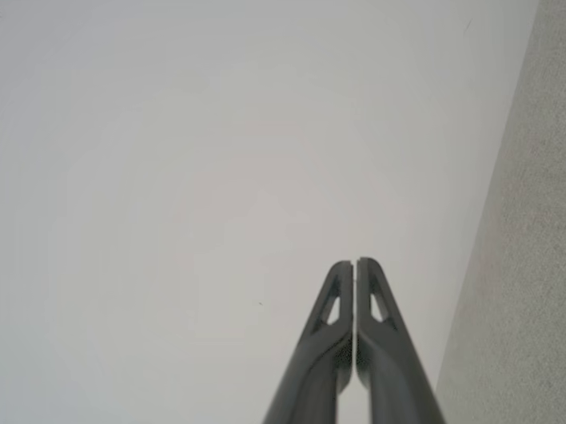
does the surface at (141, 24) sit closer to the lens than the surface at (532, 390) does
no
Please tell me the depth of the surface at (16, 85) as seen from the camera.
That's 51.5 centimetres.
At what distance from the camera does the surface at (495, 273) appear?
That's 35.3 centimetres.
